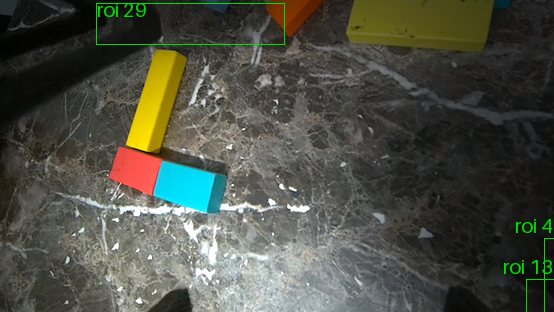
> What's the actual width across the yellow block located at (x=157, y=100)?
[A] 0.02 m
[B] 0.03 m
[B]
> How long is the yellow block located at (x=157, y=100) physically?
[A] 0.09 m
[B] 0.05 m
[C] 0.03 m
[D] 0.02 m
[A]
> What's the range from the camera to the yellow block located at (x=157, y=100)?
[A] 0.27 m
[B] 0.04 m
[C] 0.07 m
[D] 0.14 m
[A]
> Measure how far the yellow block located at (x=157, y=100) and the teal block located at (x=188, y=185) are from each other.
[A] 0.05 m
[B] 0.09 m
[B]
